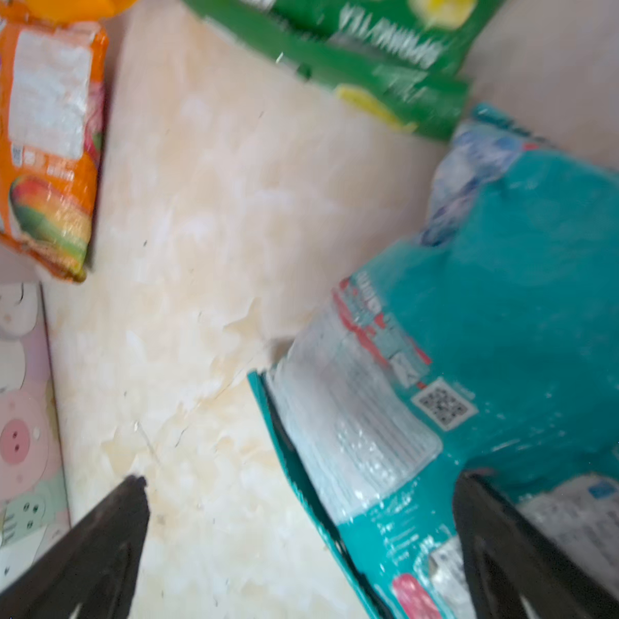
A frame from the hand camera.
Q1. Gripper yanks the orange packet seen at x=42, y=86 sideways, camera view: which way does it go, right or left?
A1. Right.

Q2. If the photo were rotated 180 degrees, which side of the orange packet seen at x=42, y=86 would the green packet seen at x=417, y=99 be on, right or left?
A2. Left.

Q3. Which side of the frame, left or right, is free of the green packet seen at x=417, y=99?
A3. Left.

